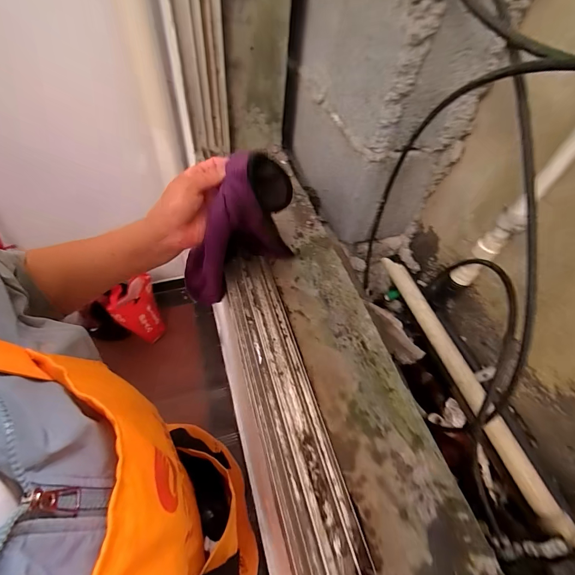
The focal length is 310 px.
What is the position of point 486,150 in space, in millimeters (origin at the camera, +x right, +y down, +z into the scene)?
(300, -207, 473)

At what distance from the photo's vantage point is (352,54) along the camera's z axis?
1.637ft

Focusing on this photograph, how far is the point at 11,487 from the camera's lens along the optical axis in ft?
0.538

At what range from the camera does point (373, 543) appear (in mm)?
324

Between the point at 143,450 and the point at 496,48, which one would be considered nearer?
the point at 143,450

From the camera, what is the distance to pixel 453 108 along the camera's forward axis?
1.486 ft

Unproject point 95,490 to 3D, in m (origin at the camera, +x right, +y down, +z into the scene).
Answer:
(-0.123, 0.131, 0.202)

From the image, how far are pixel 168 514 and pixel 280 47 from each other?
28.32 inches

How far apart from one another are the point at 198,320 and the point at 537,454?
7.725 ft

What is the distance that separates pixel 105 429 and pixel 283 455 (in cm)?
20.3

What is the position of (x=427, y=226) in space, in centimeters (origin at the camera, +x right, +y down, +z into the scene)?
(28.0, -12.2, 62.7)

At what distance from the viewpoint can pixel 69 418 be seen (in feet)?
0.662

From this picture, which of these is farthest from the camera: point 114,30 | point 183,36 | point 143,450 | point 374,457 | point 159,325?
point 159,325

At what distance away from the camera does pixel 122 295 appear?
5.838 feet

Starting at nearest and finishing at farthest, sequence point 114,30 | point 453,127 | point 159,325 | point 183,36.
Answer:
point 453,127, point 183,36, point 114,30, point 159,325

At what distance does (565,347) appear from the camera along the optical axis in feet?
1.397

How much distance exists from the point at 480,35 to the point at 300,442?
0.538 meters

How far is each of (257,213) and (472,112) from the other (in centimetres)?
35.7

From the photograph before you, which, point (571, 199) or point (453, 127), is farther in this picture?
point (453, 127)

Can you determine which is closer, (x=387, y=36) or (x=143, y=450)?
(x=143, y=450)

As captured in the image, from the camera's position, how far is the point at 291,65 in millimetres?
671

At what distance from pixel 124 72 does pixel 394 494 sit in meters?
1.623

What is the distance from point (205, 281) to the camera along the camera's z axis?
491 millimetres
